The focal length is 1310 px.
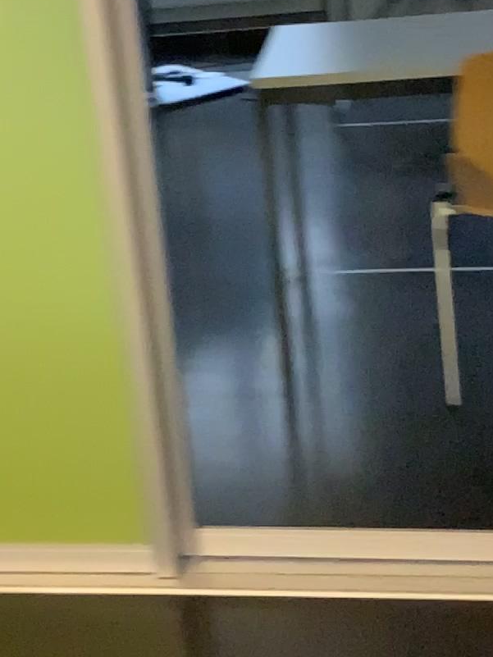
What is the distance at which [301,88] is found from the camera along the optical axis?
3.06 meters

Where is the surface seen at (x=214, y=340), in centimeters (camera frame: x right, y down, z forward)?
(-8, 3, 342)

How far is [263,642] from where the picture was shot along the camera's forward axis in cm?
228

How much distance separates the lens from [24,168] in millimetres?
2188

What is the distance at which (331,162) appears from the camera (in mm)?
4657

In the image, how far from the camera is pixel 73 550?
2.48 metres

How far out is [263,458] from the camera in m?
2.82

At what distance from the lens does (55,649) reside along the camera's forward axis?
7.56ft

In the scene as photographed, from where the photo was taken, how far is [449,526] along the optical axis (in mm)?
2499

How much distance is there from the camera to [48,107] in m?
2.14

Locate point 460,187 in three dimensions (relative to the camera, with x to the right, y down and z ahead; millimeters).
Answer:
(469, -309, 2868)

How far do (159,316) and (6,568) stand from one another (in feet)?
1.91

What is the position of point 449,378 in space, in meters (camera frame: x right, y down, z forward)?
(0.47, 0.11, 3.11)
